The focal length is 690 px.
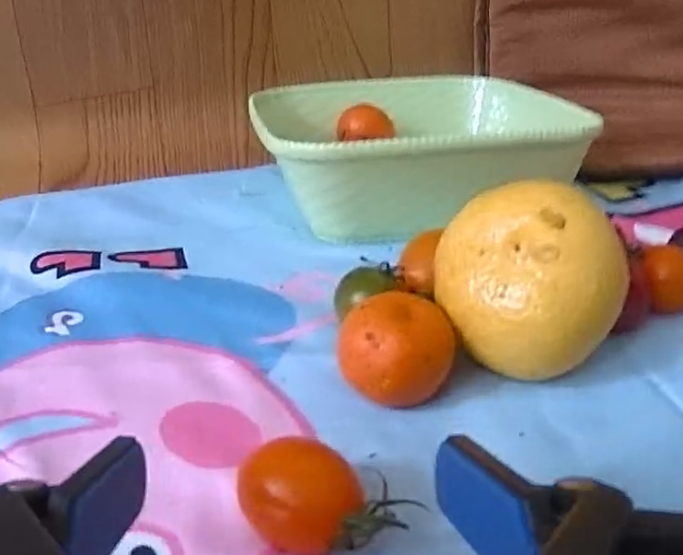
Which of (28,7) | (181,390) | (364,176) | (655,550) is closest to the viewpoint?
(655,550)

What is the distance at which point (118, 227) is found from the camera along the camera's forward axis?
1.205ft

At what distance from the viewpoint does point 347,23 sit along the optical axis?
48.8 centimetres

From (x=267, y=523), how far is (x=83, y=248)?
0.752ft

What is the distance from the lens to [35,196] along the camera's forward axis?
421 millimetres

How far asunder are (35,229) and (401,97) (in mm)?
253

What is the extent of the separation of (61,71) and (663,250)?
402mm

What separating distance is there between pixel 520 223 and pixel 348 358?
69 millimetres

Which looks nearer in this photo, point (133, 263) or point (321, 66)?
point (133, 263)

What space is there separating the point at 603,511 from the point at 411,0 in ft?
1.540

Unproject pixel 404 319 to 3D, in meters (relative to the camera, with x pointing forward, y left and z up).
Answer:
(0.213, -0.020, -0.013)

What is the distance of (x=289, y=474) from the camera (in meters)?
0.164

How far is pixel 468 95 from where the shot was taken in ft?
1.498

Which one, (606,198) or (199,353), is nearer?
(199,353)

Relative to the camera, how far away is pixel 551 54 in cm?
51.2

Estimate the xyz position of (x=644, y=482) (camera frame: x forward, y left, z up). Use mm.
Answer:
(183, -91, -60)

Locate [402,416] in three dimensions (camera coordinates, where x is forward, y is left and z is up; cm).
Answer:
(21.7, -2.0, -4.4)

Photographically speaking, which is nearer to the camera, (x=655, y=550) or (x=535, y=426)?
(x=655, y=550)

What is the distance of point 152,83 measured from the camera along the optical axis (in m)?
0.469

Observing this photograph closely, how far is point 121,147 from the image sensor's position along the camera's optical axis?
46.7 centimetres

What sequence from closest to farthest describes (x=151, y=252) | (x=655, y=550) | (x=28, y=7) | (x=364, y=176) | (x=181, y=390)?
1. (x=655, y=550)
2. (x=181, y=390)
3. (x=364, y=176)
4. (x=151, y=252)
5. (x=28, y=7)

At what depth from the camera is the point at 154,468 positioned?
0.642ft

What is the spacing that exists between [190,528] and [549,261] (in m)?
0.131
